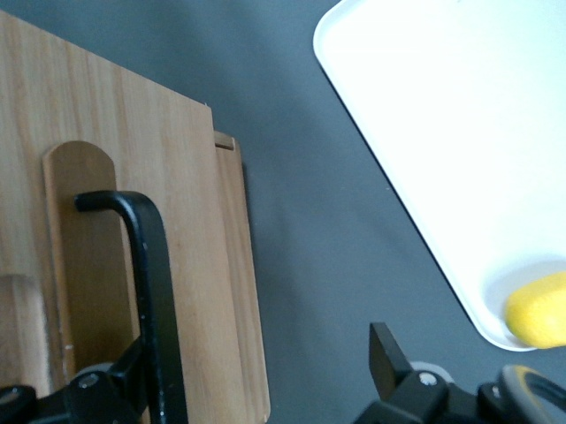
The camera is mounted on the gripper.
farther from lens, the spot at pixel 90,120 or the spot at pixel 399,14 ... the spot at pixel 399,14
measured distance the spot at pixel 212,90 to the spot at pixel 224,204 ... 16 cm
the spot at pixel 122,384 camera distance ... 11 cm
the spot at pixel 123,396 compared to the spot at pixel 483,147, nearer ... the spot at pixel 123,396
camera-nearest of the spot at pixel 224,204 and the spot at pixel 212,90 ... the spot at pixel 224,204
